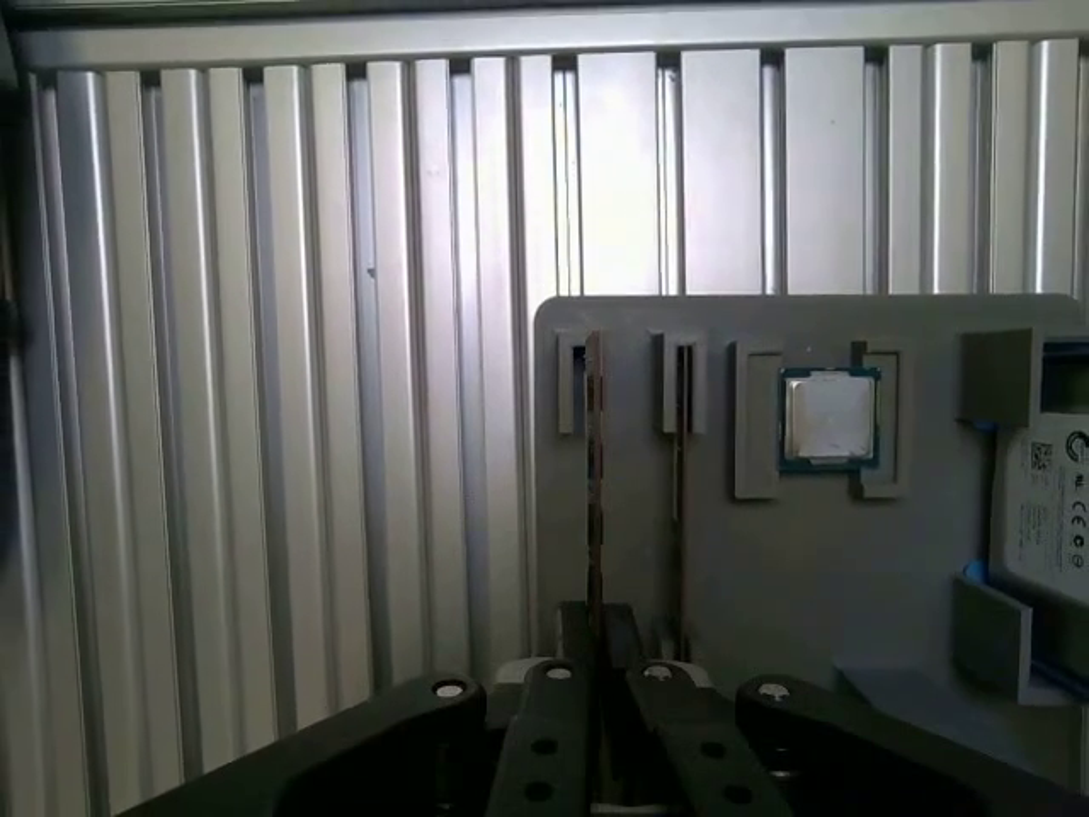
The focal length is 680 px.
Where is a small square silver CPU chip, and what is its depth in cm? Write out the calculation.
Position in the image: (829, 404)
Endpoints: (829, 368), (829, 468)
Size in the image = 468 − 368 = 100 px
Actual size ≈ 3.6 cm
Distance = focal length × actual size ÷ size in the image = 680 × 3.6 ÷ 100 = 24.5 cm
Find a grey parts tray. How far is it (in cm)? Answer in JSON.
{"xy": [819, 574], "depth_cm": 25.6}
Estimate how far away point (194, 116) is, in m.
0.26
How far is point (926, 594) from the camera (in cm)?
25.6
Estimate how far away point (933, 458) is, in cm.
25.2
